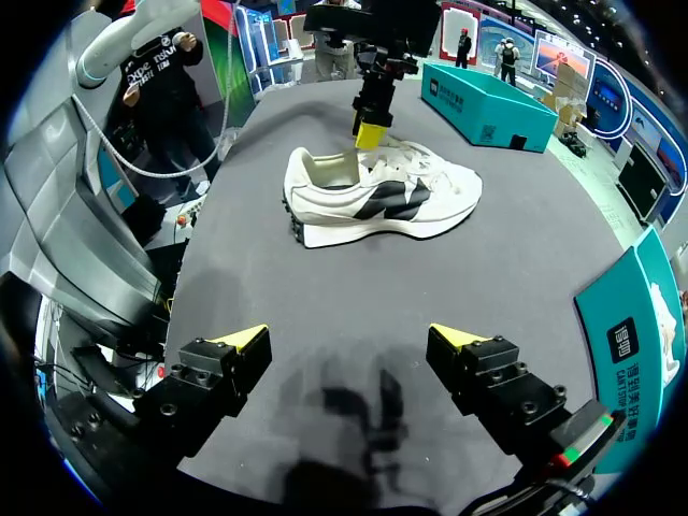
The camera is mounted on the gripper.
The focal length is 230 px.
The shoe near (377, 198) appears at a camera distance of 25.4 cm.
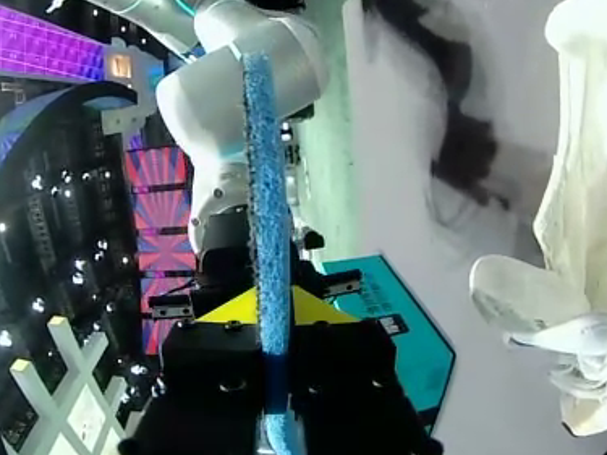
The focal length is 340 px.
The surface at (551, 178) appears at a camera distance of 15.0 cm.
